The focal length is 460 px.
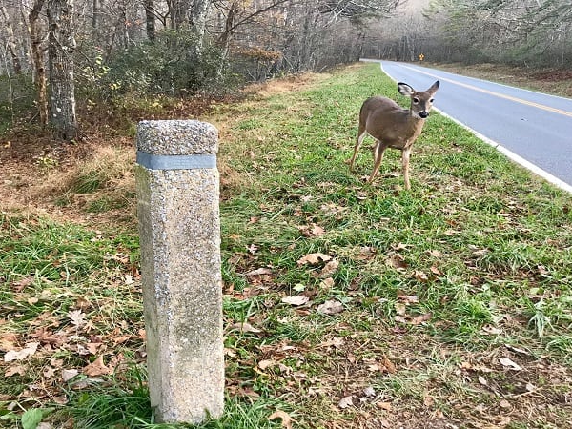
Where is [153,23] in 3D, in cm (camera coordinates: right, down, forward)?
(-578, -832, 2026)

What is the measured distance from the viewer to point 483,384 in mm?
2947

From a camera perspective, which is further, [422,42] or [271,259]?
[422,42]

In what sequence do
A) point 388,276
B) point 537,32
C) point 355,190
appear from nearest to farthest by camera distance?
point 388,276, point 355,190, point 537,32

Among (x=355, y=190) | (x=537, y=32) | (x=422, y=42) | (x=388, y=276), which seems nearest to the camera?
(x=388, y=276)

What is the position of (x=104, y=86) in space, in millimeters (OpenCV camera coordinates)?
(-5284, -3735, 13568)

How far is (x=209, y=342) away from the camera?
2345 millimetres

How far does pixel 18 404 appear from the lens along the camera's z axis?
104 inches

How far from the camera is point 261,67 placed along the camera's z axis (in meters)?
33.7

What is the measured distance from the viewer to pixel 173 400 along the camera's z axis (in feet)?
7.73

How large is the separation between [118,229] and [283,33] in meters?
31.1

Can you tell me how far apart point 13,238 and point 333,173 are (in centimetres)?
426

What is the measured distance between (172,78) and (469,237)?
1398cm

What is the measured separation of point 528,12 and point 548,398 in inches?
1604

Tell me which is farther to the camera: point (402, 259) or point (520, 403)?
point (402, 259)

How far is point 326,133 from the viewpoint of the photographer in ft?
33.4

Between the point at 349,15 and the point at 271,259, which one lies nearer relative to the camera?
the point at 271,259

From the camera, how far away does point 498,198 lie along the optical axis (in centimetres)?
593

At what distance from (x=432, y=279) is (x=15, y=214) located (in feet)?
14.8

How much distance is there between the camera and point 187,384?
92.8 inches

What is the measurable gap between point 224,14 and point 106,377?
69.6ft

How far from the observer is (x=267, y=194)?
632 centimetres

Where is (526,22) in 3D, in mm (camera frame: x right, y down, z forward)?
(19048, -15191, 36417)
